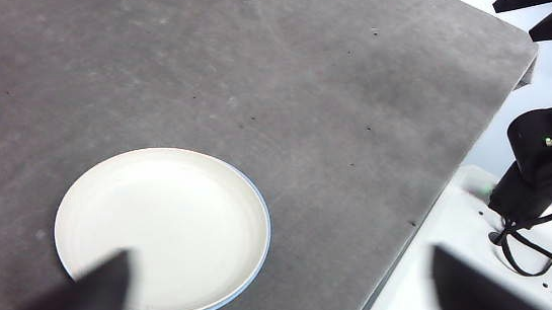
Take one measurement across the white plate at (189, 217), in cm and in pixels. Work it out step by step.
True span ≈ 20.6 cm
Edges: (84, 174), (245, 286)
Span in the image = sqrt((245 - 84)^2 + (286 - 174)^2) = 196 px
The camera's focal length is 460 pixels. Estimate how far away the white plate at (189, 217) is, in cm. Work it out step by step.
Depth = focal length * true span / span in the image = 460 * 20.6 / 196 = 48.3 cm
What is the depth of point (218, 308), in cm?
43.5
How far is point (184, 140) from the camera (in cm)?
57.5
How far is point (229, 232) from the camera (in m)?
0.490
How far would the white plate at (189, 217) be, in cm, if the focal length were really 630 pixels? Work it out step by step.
Depth = focal length * true span / span in the image = 630 * 20.6 / 196 = 66.2 cm
